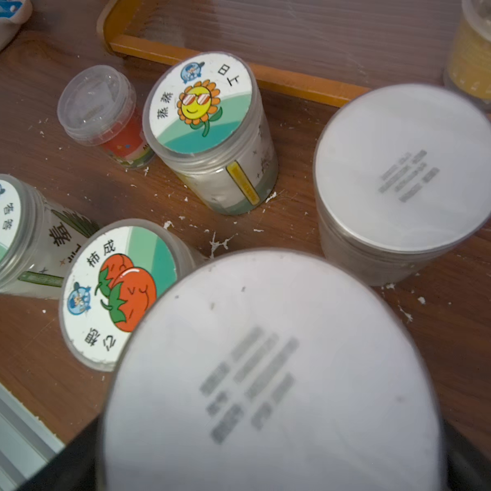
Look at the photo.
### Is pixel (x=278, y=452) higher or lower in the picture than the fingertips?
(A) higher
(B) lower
B

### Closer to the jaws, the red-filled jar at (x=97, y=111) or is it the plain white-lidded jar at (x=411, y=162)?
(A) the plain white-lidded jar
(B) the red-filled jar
A

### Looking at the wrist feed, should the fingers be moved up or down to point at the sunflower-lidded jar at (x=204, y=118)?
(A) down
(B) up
B

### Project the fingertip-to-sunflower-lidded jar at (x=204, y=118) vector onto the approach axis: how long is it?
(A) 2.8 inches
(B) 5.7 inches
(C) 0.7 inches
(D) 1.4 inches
B

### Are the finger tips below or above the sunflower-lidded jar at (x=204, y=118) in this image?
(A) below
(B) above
A

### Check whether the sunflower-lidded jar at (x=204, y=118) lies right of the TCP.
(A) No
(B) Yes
A

